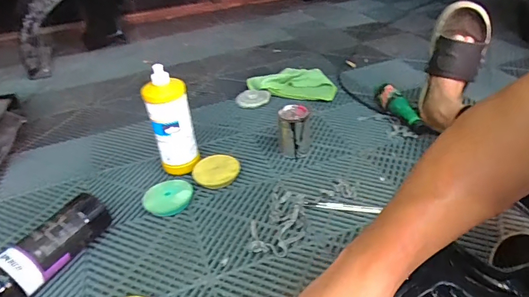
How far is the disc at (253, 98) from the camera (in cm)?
107.4
